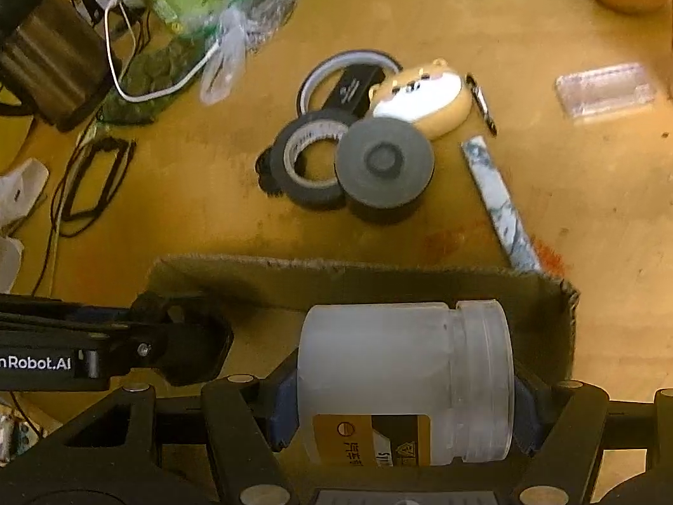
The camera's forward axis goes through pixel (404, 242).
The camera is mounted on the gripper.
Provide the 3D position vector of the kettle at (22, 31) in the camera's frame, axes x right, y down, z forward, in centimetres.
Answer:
-52.4, -29.5, 44.1
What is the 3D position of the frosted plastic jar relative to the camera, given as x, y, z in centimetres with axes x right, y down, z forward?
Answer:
0.1, 3.4, 11.4
